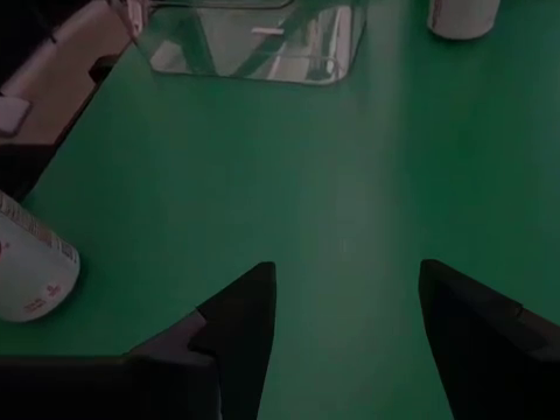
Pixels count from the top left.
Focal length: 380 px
### Fingertips: closer than 50 cm to the can @ <2, 264>?
yes

